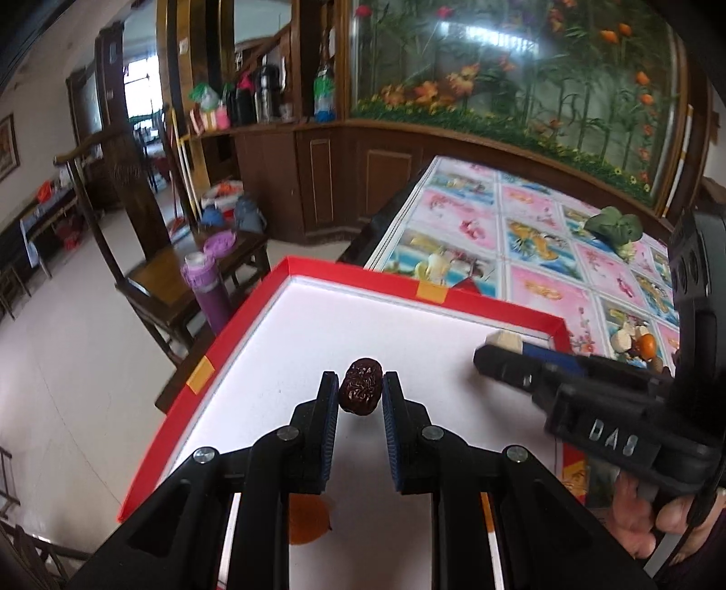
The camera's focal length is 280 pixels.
Point x=468, y=169 appears at a camera distance of 54.9 cm.
By my estimate, point x=285, y=217 is 152.4 cm from the camera.
The range offset of point x=490, y=104 beyond point x=491, y=182 is 43.8 cm.
Point x=454, y=147 is at a depth of 108.1 cm.
The z-distance from the camera to point x=458, y=467 is 6.3 cm.
The depth of point x=407, y=451 is 7.5 cm.
